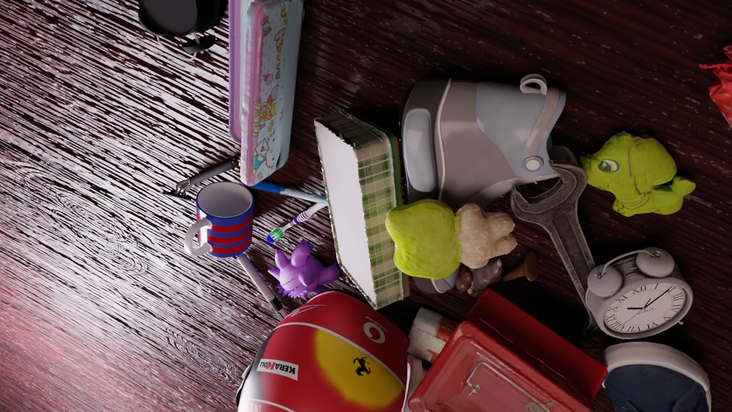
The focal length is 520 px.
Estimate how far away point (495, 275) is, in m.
0.59
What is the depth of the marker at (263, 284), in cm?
83.0
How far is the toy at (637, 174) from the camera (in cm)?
47.5
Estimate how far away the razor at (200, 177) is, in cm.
73.0
